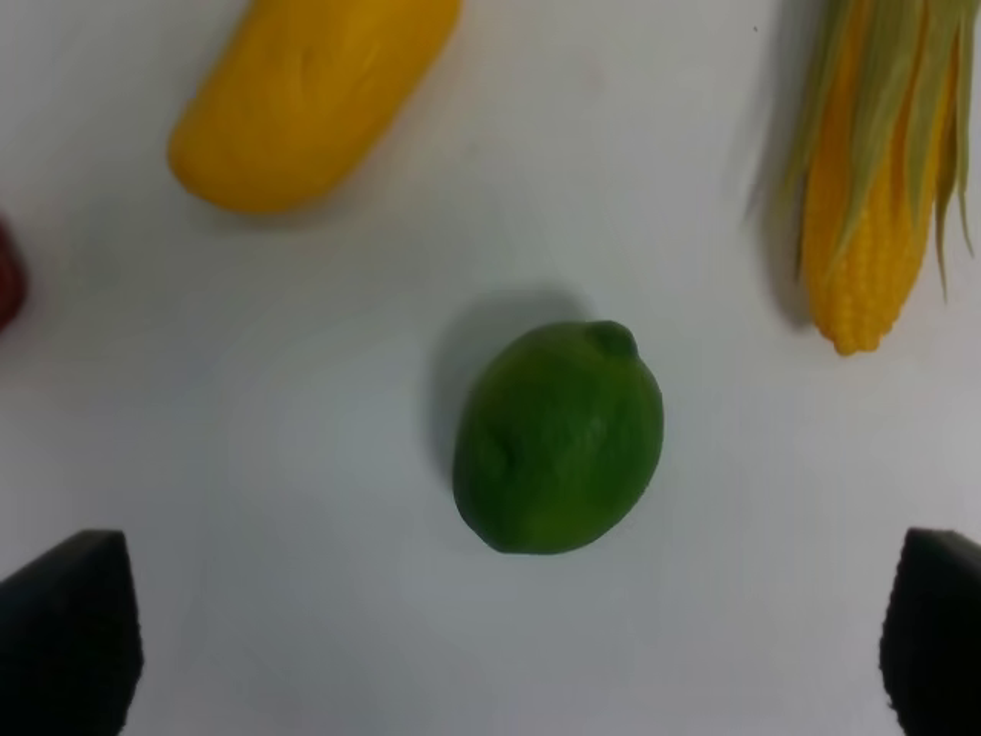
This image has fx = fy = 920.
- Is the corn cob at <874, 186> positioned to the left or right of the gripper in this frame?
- right
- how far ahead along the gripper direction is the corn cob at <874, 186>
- 16.4 cm
